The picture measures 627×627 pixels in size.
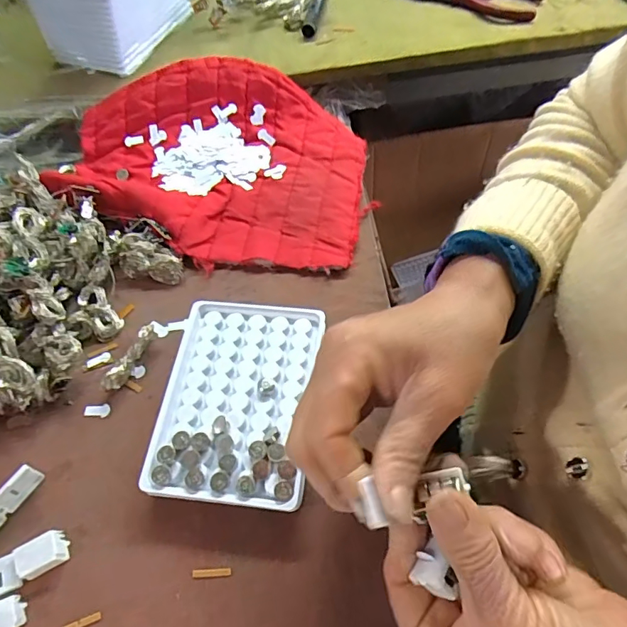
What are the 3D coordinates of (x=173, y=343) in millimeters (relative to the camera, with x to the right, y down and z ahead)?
(-103, 22, 358)

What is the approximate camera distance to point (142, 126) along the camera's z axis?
45.6 cm

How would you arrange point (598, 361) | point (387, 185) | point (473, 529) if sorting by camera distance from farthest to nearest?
point (387, 185) → point (598, 361) → point (473, 529)

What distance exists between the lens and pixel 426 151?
2.576ft

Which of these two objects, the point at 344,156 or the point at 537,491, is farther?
the point at 344,156

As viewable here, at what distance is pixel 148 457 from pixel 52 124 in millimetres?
352

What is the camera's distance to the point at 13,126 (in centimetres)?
46.6

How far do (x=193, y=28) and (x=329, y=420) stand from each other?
49.0 cm

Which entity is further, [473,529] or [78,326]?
[78,326]

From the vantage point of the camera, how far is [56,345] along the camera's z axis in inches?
13.41

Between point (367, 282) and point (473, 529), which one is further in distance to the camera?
point (367, 282)

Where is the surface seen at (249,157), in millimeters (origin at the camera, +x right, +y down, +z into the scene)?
(-58, -143, 444)

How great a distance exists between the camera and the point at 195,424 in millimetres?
303

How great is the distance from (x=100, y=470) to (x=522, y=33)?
0.520m

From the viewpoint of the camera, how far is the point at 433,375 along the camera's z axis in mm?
209

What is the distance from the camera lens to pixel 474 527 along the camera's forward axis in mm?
190

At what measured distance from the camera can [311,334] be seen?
0.330 m

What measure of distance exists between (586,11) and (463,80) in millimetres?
134

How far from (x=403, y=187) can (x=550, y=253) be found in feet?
1.987

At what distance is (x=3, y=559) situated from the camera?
0.934 feet

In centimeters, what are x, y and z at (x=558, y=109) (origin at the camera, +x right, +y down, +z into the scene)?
(16.9, -14.0, 33.3)

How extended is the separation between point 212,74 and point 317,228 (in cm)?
18.2

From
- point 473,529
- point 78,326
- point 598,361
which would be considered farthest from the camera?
point 78,326
